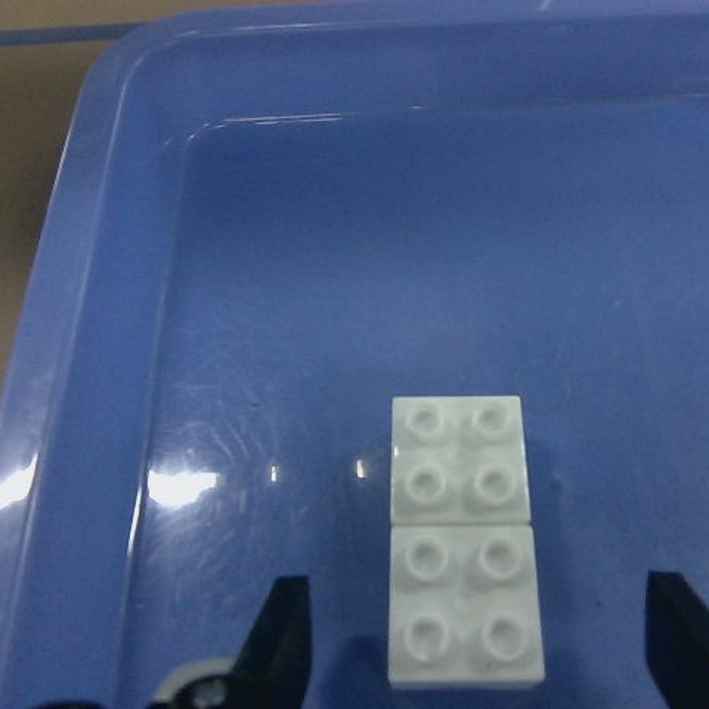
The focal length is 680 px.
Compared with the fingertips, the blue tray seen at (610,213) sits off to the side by 4.9 cm to the right.
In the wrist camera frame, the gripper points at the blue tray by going up.
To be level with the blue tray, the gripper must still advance 7.4 cm.
